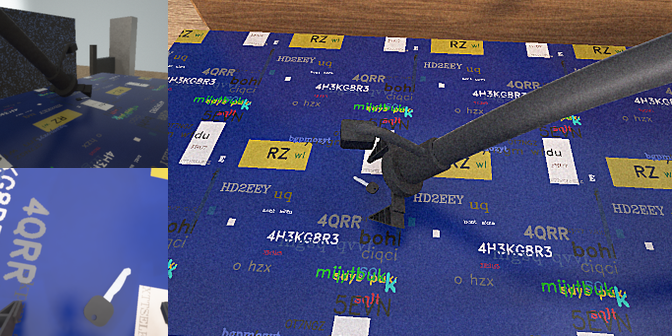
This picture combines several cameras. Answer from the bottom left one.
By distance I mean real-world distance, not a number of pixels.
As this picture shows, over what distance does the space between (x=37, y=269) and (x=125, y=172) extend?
11.8 centimetres

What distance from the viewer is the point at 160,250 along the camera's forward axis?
0.18 m

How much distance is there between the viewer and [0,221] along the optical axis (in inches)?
6.92

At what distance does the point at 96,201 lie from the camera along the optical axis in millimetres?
186

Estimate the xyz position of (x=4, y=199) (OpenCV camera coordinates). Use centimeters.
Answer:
(-6.6, -4.4, 18.1)

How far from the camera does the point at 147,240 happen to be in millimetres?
180

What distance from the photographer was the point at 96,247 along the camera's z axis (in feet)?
0.57

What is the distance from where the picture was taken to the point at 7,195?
0.18 metres

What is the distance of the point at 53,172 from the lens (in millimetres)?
191

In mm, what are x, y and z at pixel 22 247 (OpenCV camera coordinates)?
(-49, -3, 171)

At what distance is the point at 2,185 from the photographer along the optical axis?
0.604 ft

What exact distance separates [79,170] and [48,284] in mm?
106

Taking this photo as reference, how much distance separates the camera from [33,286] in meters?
0.16

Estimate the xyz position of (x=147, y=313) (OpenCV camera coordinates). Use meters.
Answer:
(0.050, 0.048, 0.164)
